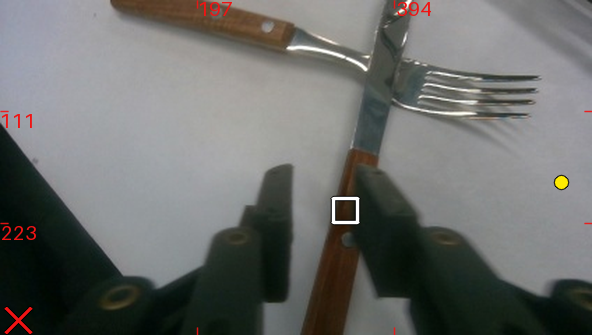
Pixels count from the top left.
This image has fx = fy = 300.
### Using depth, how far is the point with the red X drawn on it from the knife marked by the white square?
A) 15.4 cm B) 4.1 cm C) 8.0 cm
A) 15.4 cm

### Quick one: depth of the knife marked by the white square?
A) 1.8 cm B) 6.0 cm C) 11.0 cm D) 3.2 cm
C) 11.0 cm

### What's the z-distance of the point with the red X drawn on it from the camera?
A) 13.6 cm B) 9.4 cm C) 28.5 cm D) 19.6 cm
A) 13.6 cm

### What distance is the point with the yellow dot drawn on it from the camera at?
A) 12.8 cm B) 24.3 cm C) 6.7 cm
A) 12.8 cm

